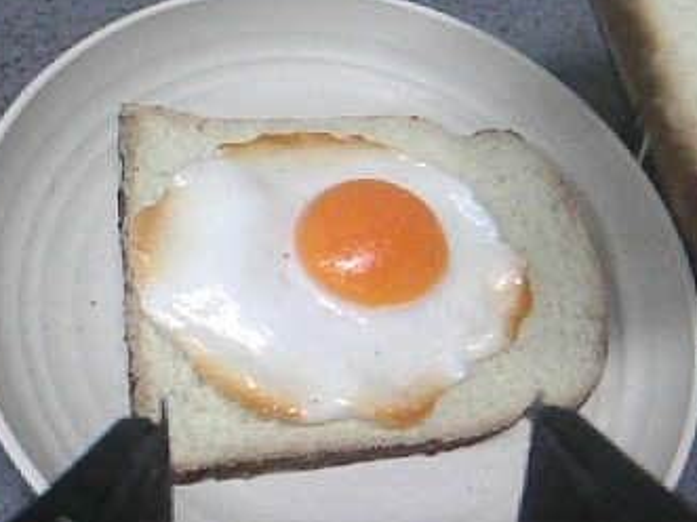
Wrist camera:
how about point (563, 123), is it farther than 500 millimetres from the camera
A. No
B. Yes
A. No

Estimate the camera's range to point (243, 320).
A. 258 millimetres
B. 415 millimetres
A. 258 millimetres

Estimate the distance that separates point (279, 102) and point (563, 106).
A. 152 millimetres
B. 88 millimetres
B. 88 millimetres

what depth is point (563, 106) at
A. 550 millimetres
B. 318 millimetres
B. 318 millimetres

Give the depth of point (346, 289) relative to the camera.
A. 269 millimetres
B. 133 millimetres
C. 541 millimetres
A. 269 millimetres

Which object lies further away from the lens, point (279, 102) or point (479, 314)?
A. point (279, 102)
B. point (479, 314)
A. point (279, 102)

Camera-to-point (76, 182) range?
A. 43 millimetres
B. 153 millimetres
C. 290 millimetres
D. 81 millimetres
C. 290 millimetres

